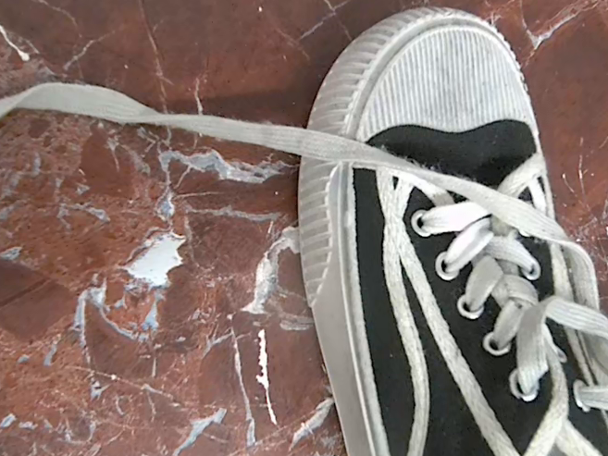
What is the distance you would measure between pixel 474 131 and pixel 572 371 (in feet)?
0.278

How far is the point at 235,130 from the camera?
22.1cm

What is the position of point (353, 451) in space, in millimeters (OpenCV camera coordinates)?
(18, 74, 223)

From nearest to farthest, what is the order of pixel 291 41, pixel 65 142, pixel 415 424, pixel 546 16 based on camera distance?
pixel 415 424
pixel 65 142
pixel 291 41
pixel 546 16

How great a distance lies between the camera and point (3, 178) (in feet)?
0.679

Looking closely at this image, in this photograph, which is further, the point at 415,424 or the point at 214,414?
the point at 214,414

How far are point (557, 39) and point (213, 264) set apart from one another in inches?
7.66

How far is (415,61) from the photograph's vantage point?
22.1cm

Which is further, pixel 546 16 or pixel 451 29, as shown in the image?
pixel 546 16

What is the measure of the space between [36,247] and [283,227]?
3.41 inches

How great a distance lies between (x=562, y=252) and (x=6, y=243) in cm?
19.1

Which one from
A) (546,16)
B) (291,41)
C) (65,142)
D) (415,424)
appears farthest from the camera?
(546,16)

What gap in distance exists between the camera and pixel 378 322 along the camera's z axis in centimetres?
20.4

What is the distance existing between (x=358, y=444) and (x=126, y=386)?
82 mm

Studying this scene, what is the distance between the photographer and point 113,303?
21.4 centimetres

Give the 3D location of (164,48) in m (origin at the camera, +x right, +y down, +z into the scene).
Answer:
(-0.052, -0.062, 0.230)

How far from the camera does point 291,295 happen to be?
0.774 feet

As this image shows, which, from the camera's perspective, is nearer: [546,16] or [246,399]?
[246,399]

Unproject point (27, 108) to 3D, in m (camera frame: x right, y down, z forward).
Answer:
(-0.094, -0.038, 0.212)

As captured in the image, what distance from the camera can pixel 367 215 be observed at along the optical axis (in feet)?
0.685

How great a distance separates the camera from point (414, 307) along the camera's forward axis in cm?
20.0

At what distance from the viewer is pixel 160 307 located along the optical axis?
0.219m
